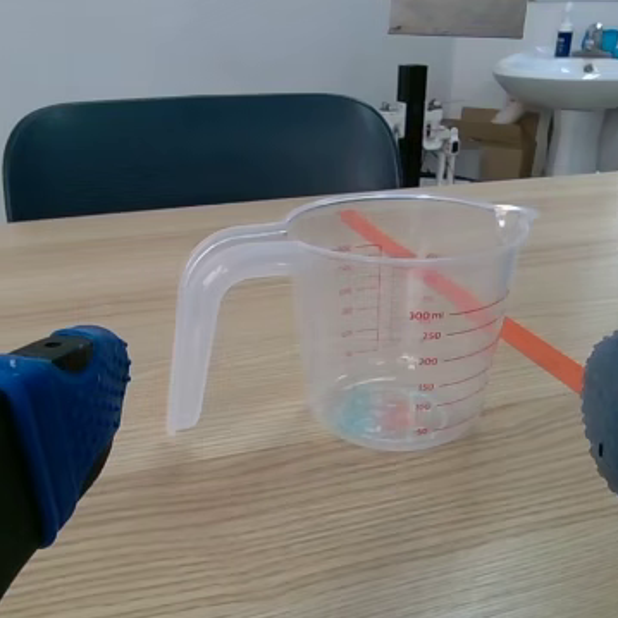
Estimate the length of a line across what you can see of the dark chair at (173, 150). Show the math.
Physical size ≈ 43.4 cm
Edge pixels: (2, 165), (395, 132)
Size in pixels = √((395 - 2)² + (165 - 132)²) = 394 px
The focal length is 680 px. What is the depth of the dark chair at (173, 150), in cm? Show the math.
Depth = focal length × physical size / size in pixels = 680 × 43.4 / 394 = 74.9 cm
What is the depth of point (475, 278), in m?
0.23
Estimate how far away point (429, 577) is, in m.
0.21
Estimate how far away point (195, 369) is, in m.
0.26
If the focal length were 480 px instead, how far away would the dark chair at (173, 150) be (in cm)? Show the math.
Depth = focal length × physical size / size in pixels = 480 × 43.4 / 394 = 52.9 cm
